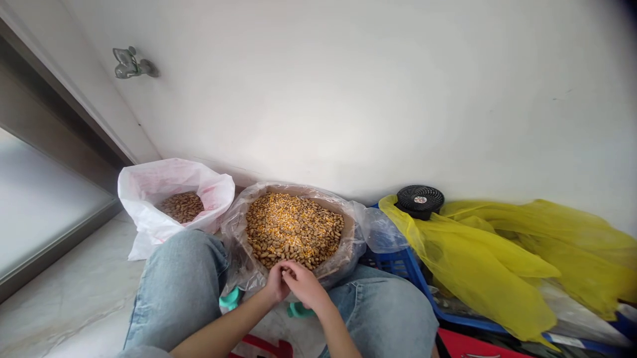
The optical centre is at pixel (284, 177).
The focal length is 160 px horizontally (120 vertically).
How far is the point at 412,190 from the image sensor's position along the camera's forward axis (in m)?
0.621

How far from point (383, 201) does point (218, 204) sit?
643 millimetres

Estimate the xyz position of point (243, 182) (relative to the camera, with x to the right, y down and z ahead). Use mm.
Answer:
(-218, 36, 843)

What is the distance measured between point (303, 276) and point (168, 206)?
2.514 feet

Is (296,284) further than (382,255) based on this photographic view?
No

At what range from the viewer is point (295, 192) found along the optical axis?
2.503ft

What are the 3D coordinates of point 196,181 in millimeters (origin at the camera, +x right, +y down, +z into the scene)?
(-398, 23, 710)

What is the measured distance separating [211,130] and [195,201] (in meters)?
0.485

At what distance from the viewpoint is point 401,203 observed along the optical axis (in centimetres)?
62.8

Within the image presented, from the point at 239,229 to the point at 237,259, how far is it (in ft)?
0.381

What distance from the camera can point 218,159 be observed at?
731 millimetres

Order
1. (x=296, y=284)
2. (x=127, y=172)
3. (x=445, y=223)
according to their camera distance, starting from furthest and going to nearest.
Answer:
(x=445, y=223) > (x=127, y=172) > (x=296, y=284)

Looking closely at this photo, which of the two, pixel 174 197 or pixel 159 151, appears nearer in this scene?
pixel 159 151

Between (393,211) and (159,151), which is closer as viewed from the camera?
(393,211)

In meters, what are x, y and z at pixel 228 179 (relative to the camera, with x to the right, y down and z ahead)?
(-0.242, 0.008, 0.679)

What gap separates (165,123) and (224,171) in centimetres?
33.5

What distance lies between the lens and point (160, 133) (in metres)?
0.644

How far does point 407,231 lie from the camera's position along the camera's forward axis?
0.493 m

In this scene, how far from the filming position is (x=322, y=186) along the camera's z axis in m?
0.732

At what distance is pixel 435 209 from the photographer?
61.2 centimetres

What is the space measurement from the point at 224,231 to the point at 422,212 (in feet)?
2.445

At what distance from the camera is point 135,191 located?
493 mm

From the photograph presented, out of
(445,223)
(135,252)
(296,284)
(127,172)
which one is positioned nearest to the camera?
(296,284)
